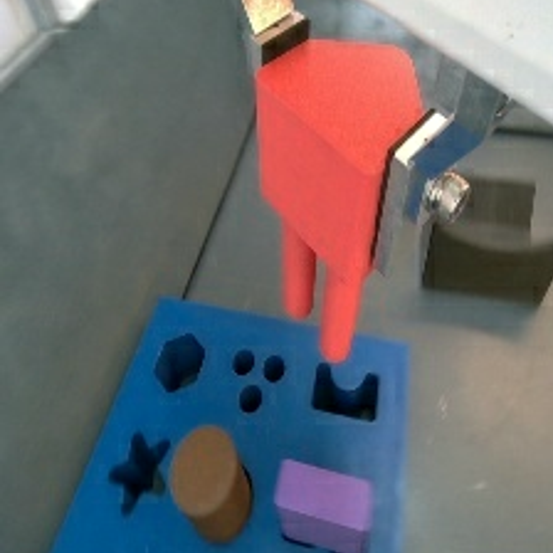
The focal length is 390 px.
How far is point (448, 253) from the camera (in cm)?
37.6
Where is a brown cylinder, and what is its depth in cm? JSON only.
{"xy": [208, 485], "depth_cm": 22.5}
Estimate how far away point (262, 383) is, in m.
0.311
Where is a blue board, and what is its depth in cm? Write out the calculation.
Position in the image: (354, 428)
Edge pixels: (99, 440), (403, 450)
Apparent size = √((403 − 99)² + (450 − 440)²) = 304 px
Physical size ≈ 23.0 cm
Distance from the camera = focal length × physical size / apparent size = 390 × 23.0 / 304 = 29.5 cm
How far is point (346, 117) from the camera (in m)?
0.121
